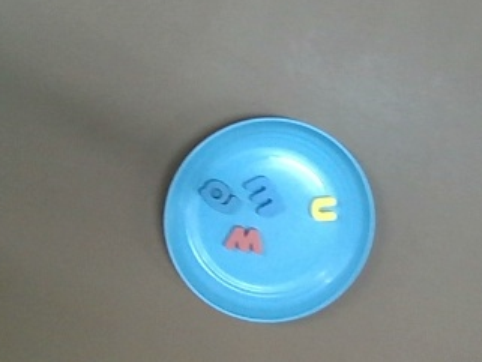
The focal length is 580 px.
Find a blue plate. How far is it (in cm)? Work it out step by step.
Position in the image: (271, 209)
Edges: (196, 147), (342, 292)
Span in pixels = √((342 - 196)² + (292 - 147)²) = 206 px
Actual span ≈ 19.7 cm
Distance = focal length × actual span / span in pixels = 580 × 19.7 / 206 = 55.5 cm
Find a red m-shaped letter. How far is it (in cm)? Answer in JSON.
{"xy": [244, 239], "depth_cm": 56.3}
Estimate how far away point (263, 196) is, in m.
0.560
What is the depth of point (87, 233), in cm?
55.5
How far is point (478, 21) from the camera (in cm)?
56.8
